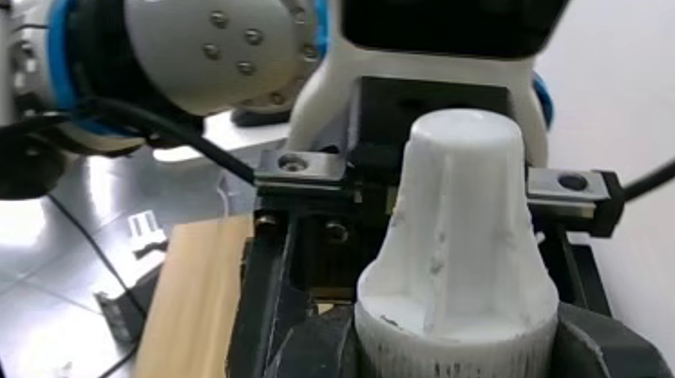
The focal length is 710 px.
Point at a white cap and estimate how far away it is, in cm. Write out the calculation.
Location: (456, 306)
Opposite edges: (363, 276), (555, 297)
Size in the image = √((555 − 363)² + (297 − 276)²) = 193 px
Actual size ≈ 2.5 cm
Distance = focal length × actual size / size in the image = 710 × 2.5 / 193 = 9.2 cm
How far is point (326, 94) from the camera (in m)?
0.156
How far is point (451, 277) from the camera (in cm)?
8.6
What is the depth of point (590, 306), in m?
0.138
